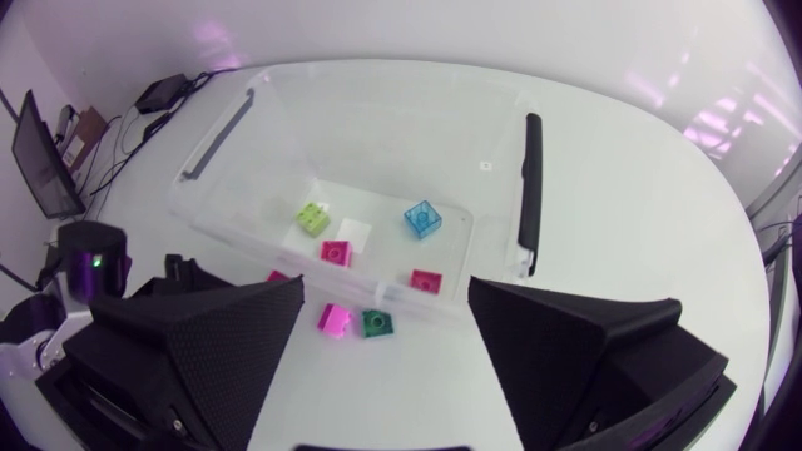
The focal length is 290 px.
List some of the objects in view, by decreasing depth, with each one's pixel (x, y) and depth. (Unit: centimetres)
1. black power adapter: [164, 94], 60.3 cm
2. lime green toy block: [312, 218], 34.6 cm
3. clear plastic bin: [382, 173], 34.5 cm
4. blue translucent toy block: [422, 218], 32.5 cm
5. pink toy block: [337, 252], 31.8 cm
6. pink toy block: [430, 282], 28.5 cm
7. pink toy block: [335, 318], 27.0 cm

